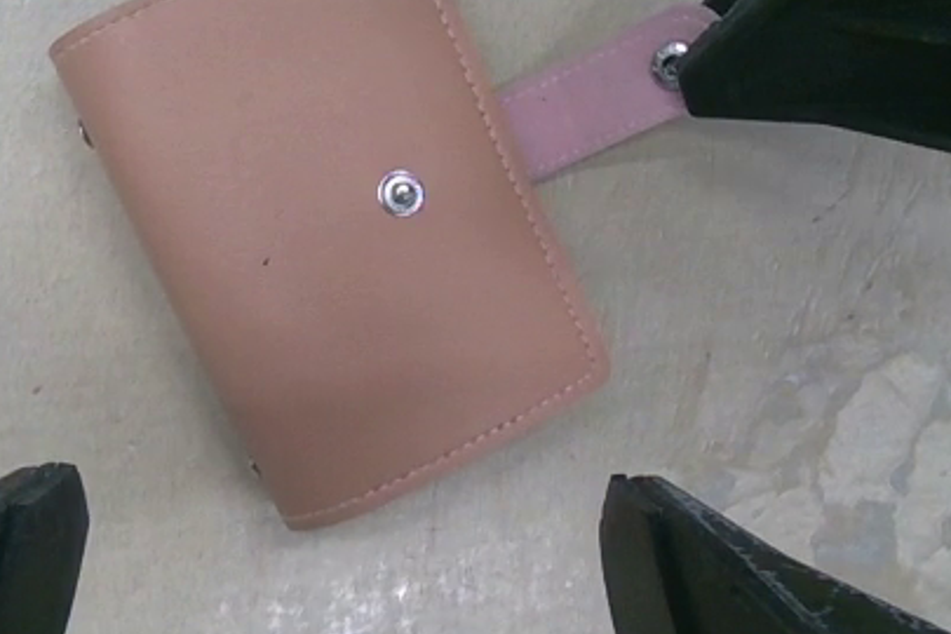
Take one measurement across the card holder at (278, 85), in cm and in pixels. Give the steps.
Physical size ≈ 7.3 cm
Edges: (164, 293), (512, 138)
Size in pixels = √((512 - 164)² + (293 - 138)²) = 381 px
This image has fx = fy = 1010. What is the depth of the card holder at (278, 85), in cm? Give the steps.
Depth = focal length × physical size / size in pixels = 1010 × 7.3 / 381 = 19.4 cm
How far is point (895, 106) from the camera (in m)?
0.180
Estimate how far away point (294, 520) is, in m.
0.200
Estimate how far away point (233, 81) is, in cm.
18.7
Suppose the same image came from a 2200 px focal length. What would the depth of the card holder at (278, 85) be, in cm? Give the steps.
Depth = focal length × physical size / size in pixels = 2200 × 7.3 / 381 = 42.2 cm
